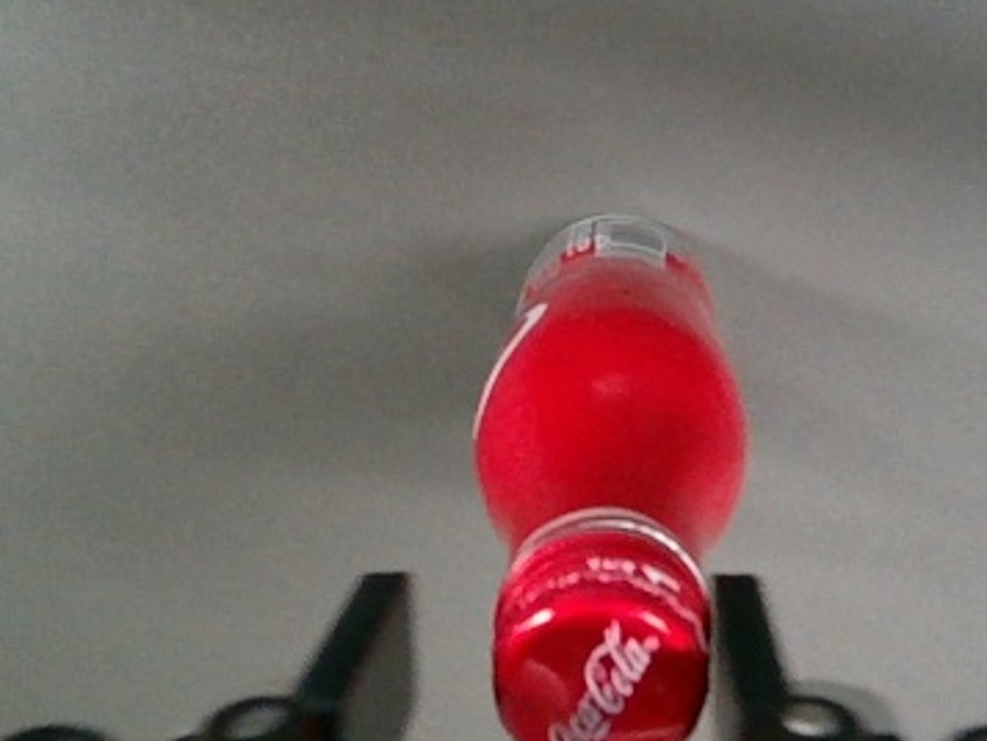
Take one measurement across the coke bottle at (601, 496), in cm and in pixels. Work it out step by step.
Physical span ≈ 4.2 cm
Endpoints: (485, 496), (736, 496)
Span in pixels = 736 − 485 = 251 px
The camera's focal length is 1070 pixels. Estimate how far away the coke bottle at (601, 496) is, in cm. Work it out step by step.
Depth = focal length × physical span / span in pixels = 1070 × 4.2 / 251 = 17.9 cm
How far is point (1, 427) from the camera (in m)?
0.31
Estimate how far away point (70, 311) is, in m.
0.30
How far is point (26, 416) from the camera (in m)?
0.30
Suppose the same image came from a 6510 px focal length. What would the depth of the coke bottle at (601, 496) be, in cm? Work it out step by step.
Depth = focal length × physical span / span in pixels = 6510 × 4.2 / 251 = 108.9 cm
